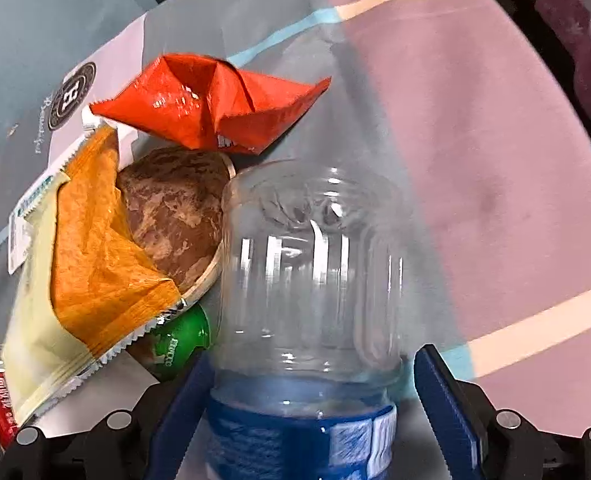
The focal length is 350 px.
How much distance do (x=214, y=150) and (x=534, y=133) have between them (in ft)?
0.506

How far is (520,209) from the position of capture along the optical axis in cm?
12.4

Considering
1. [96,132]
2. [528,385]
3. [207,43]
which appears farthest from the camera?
[207,43]

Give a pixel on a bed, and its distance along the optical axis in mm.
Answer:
(431, 100), 149 mm

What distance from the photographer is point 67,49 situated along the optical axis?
19.12 inches

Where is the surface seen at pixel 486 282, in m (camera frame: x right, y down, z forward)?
(0.077, 0.016, 0.123)

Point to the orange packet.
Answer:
(213, 100)

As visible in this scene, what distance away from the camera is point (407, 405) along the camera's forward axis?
4.77 inches

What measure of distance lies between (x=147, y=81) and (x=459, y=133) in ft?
0.474

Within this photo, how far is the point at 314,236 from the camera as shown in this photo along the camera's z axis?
10.7 centimetres

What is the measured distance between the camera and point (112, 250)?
4.61 inches

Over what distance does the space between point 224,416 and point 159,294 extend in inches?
1.81

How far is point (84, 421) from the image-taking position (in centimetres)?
10.7

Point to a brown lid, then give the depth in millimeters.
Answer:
(180,212), 184 millimeters

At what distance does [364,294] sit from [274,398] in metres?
0.043

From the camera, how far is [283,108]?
5.46 inches

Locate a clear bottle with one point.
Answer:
[308,296]

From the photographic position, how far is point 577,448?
54mm

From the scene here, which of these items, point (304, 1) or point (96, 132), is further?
point (304, 1)

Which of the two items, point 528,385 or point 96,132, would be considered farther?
point 96,132

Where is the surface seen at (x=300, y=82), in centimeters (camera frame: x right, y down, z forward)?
(0.2, -8.3, 16.8)
